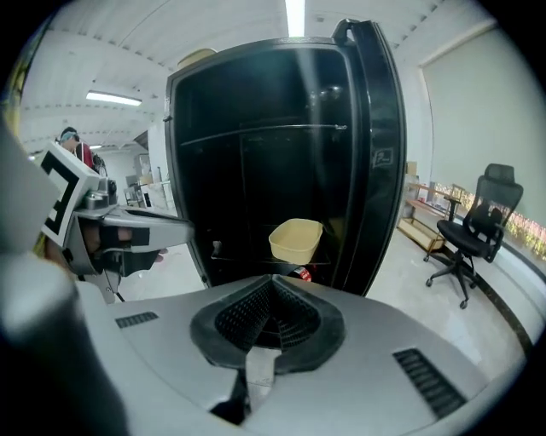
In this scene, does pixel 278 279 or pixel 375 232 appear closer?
pixel 278 279

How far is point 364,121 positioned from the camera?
9.9 cm

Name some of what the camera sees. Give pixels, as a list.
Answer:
- office chair (478, 229)

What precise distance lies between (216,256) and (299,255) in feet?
0.635

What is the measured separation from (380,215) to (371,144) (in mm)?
85

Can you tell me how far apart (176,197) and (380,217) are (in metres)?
0.336

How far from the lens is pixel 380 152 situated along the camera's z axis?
106 millimetres

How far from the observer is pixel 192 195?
24.1 cm

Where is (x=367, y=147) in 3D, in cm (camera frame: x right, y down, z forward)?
(10.0, -7.4, 11.1)

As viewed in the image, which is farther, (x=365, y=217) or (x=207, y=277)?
(x=207, y=277)

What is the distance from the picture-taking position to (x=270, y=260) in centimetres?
27.2

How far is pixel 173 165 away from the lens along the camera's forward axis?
0.194m

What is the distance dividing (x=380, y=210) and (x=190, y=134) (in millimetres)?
343

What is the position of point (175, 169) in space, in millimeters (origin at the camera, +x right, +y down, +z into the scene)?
(-183, -89, 197)

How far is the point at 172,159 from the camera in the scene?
19.1 cm

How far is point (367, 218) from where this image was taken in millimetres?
141

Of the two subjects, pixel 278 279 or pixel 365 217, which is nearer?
pixel 278 279

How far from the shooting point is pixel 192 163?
228 millimetres
